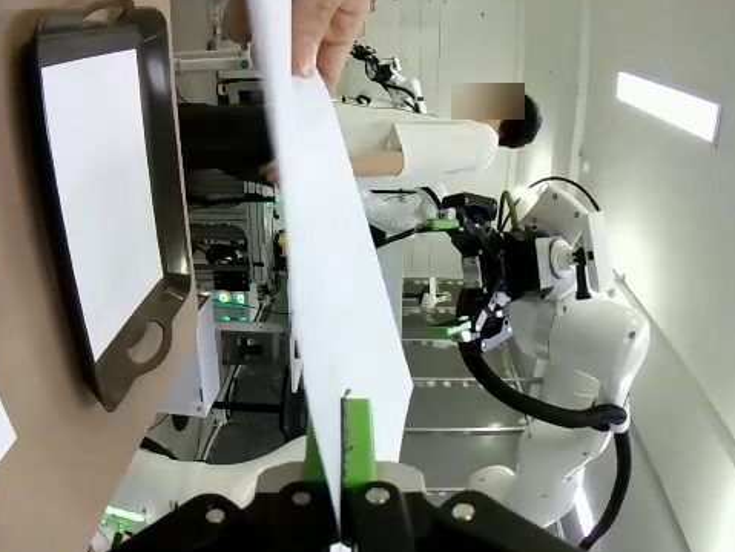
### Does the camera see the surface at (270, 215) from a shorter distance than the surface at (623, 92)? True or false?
True.

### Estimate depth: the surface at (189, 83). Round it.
Somewhere near 3.1 metres.

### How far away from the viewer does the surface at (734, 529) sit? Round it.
The camera is 1.8 metres from the surface at (734, 529).

